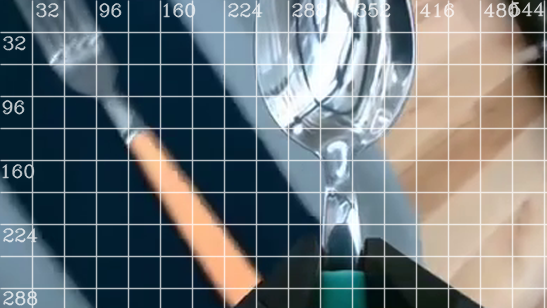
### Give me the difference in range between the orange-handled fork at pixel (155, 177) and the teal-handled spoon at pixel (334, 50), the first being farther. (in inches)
4.5

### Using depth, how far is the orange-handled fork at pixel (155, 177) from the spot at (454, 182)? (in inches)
8.4

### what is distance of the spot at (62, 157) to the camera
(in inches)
8.6

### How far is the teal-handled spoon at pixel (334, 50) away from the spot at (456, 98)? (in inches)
10.3

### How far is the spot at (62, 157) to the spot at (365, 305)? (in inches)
6.9

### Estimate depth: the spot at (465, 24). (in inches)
14.5

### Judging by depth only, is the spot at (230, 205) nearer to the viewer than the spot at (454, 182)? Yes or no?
yes

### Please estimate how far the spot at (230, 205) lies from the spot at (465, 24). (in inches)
10.2

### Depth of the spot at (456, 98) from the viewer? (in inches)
13.6

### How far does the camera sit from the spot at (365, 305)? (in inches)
3.7

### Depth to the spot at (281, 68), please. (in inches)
4.7

